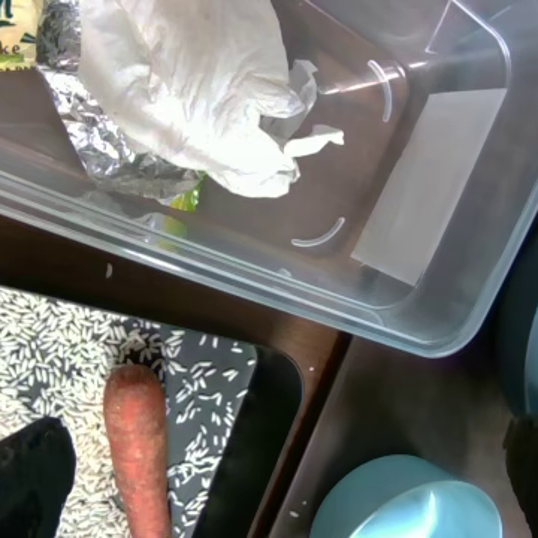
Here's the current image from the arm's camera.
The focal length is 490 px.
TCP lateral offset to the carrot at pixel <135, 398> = Left 2.6 in
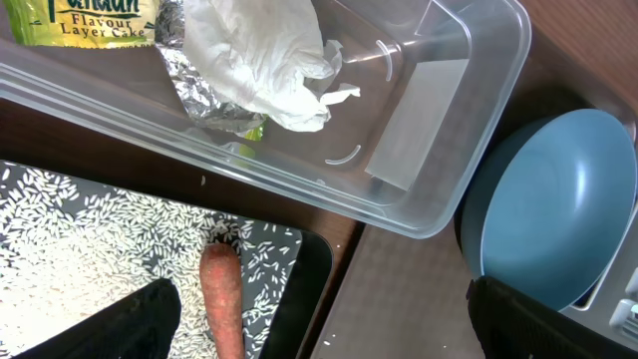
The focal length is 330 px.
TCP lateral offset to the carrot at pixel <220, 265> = Left 2.6 in
